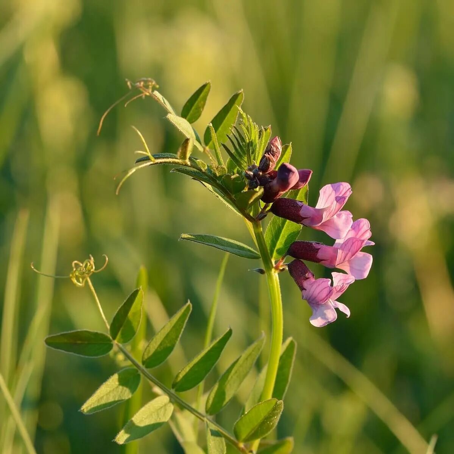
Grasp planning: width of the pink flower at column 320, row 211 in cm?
roughly 0.7 centimetres
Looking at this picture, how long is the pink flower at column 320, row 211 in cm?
roughly 1.3 centimetres
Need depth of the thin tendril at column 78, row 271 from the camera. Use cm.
roughly 18.3 centimetres
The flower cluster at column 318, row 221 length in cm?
roughly 3.1 centimetres
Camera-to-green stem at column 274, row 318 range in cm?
roughly 16.2 centimetres
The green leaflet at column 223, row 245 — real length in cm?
roughly 1.3 centimetres
